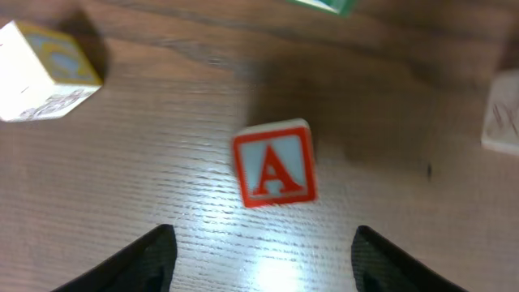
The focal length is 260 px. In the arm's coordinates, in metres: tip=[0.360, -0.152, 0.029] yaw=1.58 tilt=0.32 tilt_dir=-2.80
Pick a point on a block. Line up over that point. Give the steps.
Block: at (49, 78)
Going straight down, the gripper lands at: (268, 201)
Error right in the picture ≈ -0.087 m
Error up in the picture ≈ 0.058 m
Picture right, in the arm's axes = (cos(yaw), sin(yaw)) = (cos(1.58), sin(1.58)) = (-0.009, 1.000)
Picture up, in the arm's axes = (-sin(yaw), cos(yaw)) = (-1.000, -0.009)
Move = error right × picture right + error up × picture up = -0.087 × (-0.009, 1.000) + 0.058 × (-1.000, -0.009) = (-0.057, -0.088) m
Goal = tip + move = (0.360, -0.152) + (-0.057, -0.088) = (0.303, -0.240) m
Distance to move = √((-0.057)² + (-0.088)²) = 0.105 m
Lined up to begin with (within 0.02 m)? 0.105 ≥ 0.02, so no
